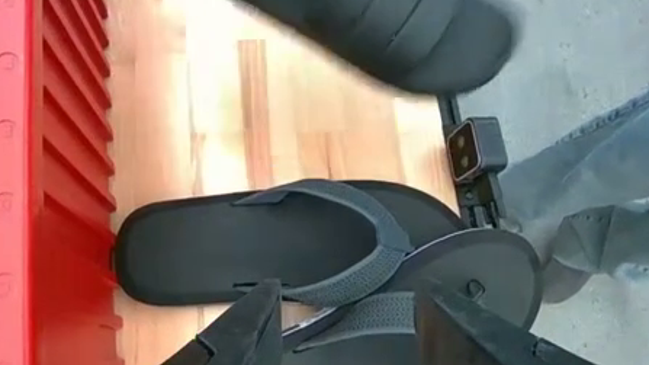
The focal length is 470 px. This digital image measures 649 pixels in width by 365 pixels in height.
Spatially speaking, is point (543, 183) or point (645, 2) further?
point (645, 2)

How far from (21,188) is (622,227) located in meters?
1.176

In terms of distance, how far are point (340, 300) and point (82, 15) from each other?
27.9cm

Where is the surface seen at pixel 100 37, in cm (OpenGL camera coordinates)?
(-19.5, 12.6, -40.7)

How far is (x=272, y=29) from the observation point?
0.474 metres

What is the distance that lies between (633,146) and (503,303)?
70.0cm

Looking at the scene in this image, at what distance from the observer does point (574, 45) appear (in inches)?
66.01

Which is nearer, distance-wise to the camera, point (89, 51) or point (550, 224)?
point (89, 51)

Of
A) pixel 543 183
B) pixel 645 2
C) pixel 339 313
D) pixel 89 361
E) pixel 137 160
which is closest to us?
pixel 89 361

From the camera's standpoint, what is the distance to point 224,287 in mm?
357

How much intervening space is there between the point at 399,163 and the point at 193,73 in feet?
0.693

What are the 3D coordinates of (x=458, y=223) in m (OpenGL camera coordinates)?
(0.115, -0.036, -0.410)

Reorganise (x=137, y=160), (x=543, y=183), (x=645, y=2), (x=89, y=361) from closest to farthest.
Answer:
(x=89, y=361), (x=137, y=160), (x=543, y=183), (x=645, y=2)

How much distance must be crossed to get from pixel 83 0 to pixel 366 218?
0.270 metres

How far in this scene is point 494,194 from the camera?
0.402 metres

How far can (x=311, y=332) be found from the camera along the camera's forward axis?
33.8 centimetres

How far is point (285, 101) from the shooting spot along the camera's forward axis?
448mm

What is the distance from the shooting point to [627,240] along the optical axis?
104.2 cm

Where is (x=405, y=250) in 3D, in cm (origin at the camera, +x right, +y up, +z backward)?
(6.2, -5.3, -36.1)

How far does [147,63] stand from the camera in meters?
0.441

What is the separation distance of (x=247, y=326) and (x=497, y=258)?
13.04 inches

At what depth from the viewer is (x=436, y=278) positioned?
0.361 metres
